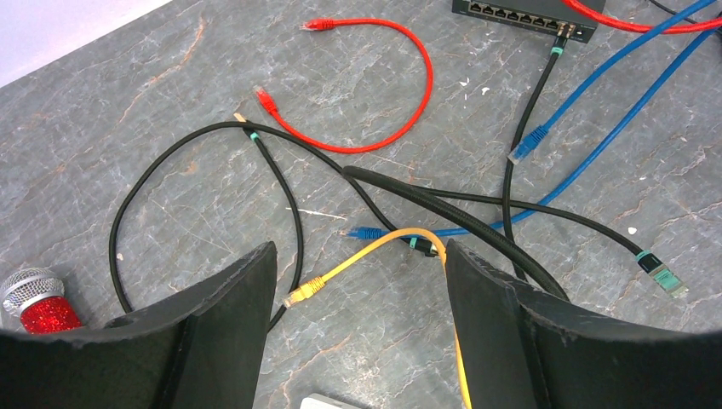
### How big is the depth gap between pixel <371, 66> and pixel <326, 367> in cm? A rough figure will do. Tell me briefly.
9 cm behind.

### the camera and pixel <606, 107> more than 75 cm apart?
No

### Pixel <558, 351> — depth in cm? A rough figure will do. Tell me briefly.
Close to 6 cm.

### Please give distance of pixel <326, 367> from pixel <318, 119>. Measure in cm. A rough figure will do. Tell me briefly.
27 cm or so.

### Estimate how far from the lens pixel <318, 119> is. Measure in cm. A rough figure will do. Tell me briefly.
Approximately 43 cm.

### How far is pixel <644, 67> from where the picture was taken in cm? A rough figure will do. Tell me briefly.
39 cm, roughly.

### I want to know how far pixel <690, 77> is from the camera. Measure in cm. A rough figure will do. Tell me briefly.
Depth: 38 cm.

